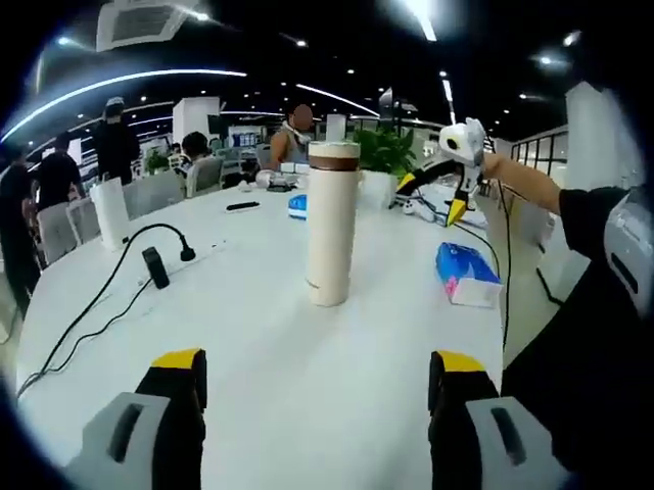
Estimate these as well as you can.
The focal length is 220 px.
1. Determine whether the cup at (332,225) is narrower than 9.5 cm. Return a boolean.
true
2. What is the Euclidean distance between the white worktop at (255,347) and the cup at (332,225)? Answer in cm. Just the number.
17.4
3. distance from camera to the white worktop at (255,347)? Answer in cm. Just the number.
23.5
